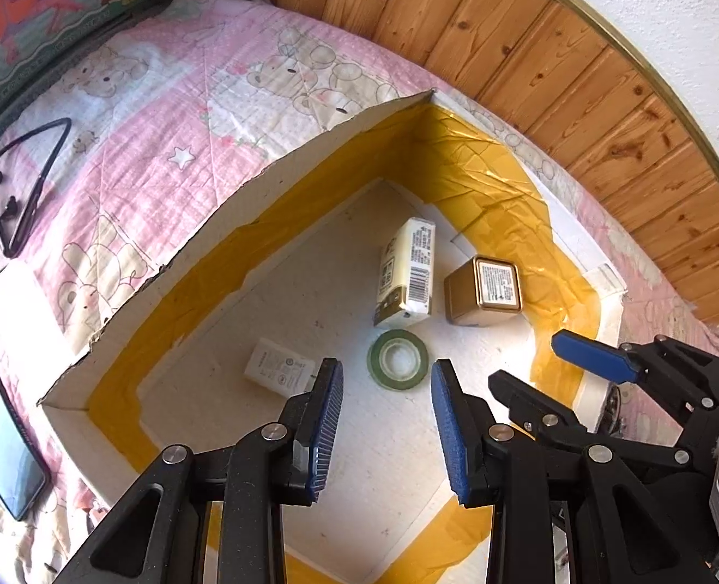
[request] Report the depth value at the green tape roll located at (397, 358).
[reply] 258 millimeters.
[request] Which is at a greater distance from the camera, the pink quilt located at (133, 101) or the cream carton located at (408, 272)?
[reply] The pink quilt.
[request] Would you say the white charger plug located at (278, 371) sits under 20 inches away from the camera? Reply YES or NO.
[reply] YES.
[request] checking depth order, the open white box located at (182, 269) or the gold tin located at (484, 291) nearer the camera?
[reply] The open white box.
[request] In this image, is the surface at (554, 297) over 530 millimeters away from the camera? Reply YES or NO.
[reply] NO.
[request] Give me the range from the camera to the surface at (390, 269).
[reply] 250 millimeters.
